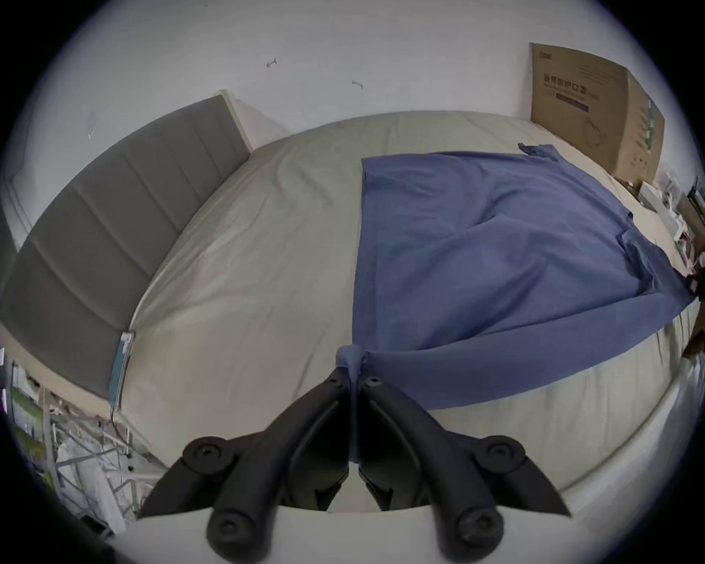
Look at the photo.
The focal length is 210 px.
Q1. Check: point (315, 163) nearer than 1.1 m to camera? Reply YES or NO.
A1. YES

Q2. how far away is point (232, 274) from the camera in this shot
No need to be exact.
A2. About 0.27 m.

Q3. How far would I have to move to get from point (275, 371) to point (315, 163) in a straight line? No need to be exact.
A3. They're about 0.46 m apart.

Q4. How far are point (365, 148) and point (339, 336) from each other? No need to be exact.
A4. ~0.46 m

